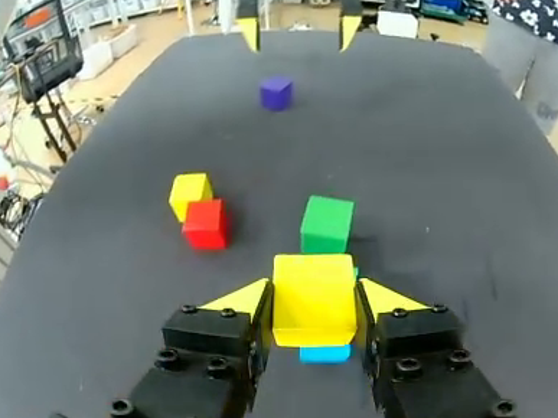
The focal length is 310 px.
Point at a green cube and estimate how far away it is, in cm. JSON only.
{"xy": [323, 229], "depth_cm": 18.9}
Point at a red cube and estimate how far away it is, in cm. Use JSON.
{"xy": [205, 229], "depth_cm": 22.0}
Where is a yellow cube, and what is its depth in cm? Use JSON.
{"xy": [192, 186], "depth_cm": 24.9}
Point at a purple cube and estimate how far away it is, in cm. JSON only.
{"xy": [276, 88], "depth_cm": 36.8}
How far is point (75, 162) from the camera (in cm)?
30.7
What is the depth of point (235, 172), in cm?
30.4
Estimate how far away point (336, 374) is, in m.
0.17
